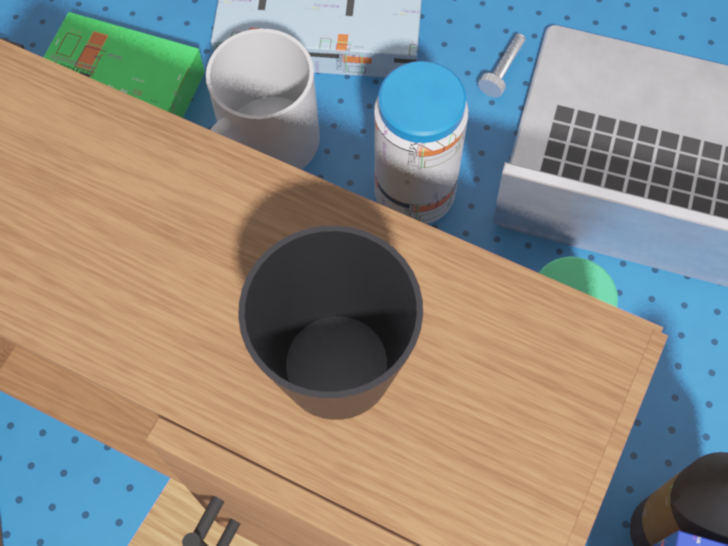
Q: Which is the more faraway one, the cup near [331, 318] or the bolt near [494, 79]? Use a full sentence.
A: Comparing the bolt near [494, 79] and the cup near [331, 318], the more distant object is the bolt.
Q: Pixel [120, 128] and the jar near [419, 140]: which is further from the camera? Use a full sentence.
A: Depth comparison of pixel [120, 128] and the jar near [419, 140]: the farther is the jar near [419, 140].
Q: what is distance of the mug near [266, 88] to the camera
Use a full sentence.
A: Measured from the camera, the mug near [266, 88] is 91.0 centimeters away.
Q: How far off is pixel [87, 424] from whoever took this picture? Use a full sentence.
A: From the lens, pixel [87, 424] is about 79.8 centimeters away.
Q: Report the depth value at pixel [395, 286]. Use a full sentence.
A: Pixel [395, 286] has a depth from the camera of 48.8 centimeters.
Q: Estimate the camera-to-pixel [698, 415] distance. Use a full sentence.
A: Pixel [698, 415] sits 80.5 centimeters from the camera.
